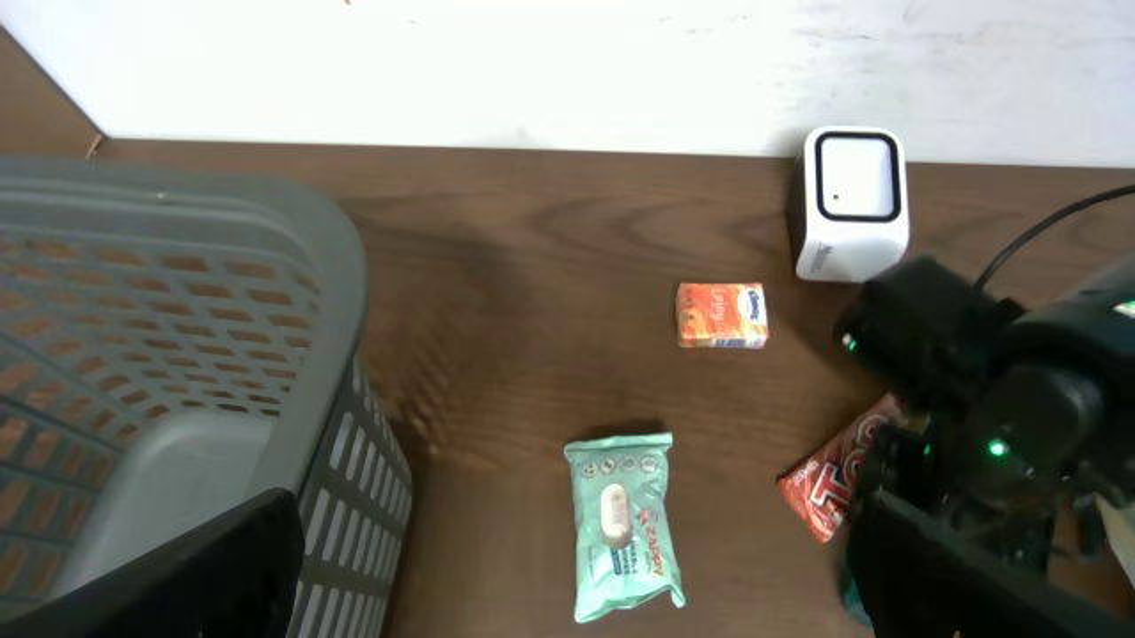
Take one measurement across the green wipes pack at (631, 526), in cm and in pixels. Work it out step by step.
Real size ≈ 6.6 cm
Edge pixels: (576, 531), (668, 523)
Size in pixels = √((668 − 576)² + (531 − 523)²) = 92 px
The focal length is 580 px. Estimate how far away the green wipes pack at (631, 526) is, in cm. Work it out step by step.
Depth = focal length × real size / size in pixels = 580 × 6.6 / 92 = 41.6 cm
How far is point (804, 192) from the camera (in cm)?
51.1
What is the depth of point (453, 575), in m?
0.428
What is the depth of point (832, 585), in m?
0.417
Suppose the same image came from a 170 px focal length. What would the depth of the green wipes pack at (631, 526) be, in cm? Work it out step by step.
Depth = focal length × real size / size in pixels = 170 × 6.6 / 92 = 12.2 cm
